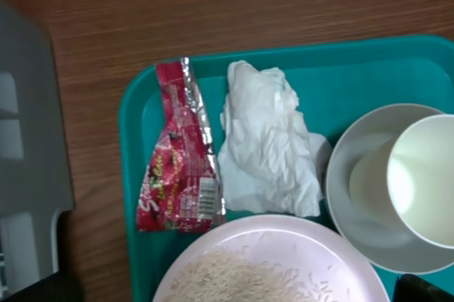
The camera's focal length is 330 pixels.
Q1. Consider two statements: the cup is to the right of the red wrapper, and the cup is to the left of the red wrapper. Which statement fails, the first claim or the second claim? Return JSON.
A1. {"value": "the second claim"}

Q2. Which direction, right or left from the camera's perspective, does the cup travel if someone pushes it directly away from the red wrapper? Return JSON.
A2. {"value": "right"}

